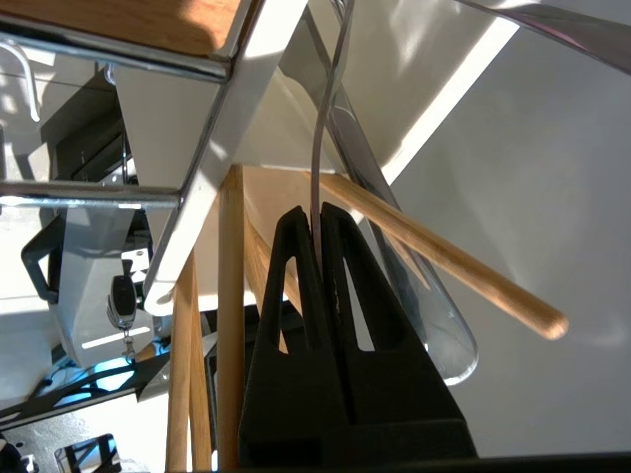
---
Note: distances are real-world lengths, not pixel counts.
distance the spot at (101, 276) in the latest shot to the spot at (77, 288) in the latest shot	1.9 inches.
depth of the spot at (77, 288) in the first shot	25.8 inches.
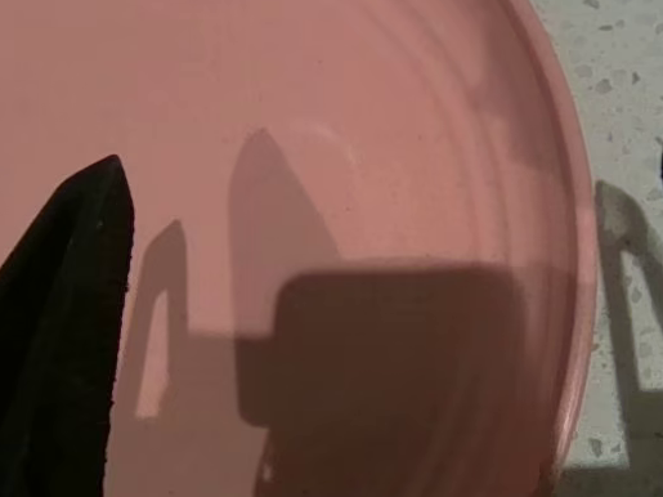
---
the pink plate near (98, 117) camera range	7.1 inches.
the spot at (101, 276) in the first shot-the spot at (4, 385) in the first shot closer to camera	The spot at (101, 276) in the first shot.
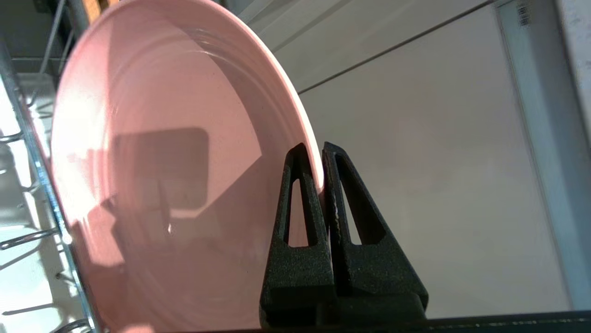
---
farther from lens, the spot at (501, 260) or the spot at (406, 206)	The spot at (406, 206).
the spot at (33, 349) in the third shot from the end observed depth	44.7 inches.
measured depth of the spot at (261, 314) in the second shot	6.5 inches.
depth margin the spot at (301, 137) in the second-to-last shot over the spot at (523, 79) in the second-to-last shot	0.9 inches.
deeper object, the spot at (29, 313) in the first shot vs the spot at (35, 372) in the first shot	The spot at (35, 372) in the first shot.
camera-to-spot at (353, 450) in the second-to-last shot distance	6.1 inches.
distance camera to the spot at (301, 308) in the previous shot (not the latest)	6.4 inches.
